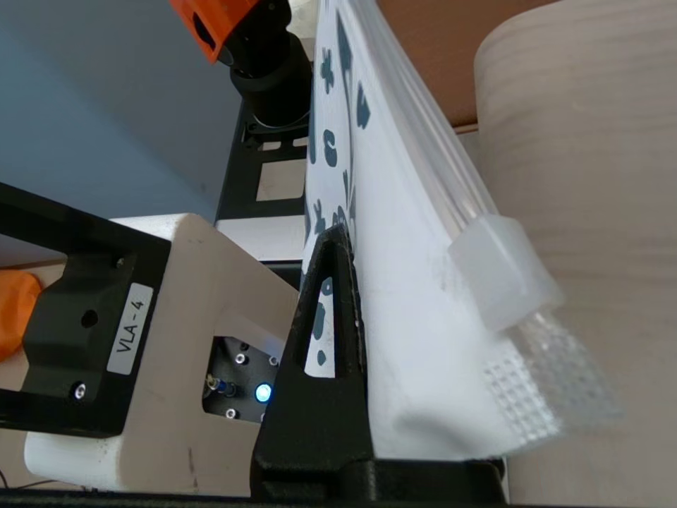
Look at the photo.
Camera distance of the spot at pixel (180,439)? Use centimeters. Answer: Approximately 22.2 centimeters.
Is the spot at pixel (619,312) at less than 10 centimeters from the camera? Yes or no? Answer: No.
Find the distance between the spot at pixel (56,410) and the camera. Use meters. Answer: Estimated at 0.174 meters.
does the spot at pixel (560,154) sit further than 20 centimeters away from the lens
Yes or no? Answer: Yes.
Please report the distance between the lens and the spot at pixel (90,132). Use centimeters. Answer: I'd say 90.4 centimeters.
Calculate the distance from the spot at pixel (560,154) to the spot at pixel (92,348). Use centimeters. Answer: It comes to 25.1 centimeters.
